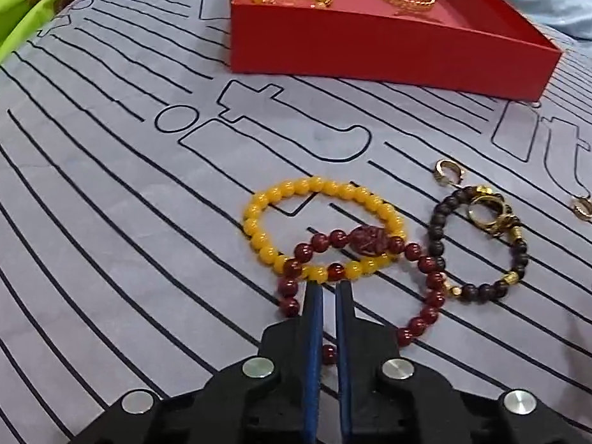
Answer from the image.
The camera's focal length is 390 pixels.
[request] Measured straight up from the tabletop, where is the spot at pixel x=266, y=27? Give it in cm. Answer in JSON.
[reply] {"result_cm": 3.5}
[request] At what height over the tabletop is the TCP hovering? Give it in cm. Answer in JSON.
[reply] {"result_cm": 2.0}
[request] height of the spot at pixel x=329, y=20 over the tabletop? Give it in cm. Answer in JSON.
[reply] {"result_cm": 4.3}
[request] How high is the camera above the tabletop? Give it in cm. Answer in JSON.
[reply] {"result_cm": 13.9}
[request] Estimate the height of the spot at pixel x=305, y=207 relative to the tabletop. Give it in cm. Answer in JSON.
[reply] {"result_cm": 0.0}
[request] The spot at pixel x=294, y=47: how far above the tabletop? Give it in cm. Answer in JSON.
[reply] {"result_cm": 2.2}
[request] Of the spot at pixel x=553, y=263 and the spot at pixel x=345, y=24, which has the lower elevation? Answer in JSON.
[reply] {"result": "spot at pixel x=553, y=263"}
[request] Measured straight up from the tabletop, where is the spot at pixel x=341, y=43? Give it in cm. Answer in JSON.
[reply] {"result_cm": 2.8}
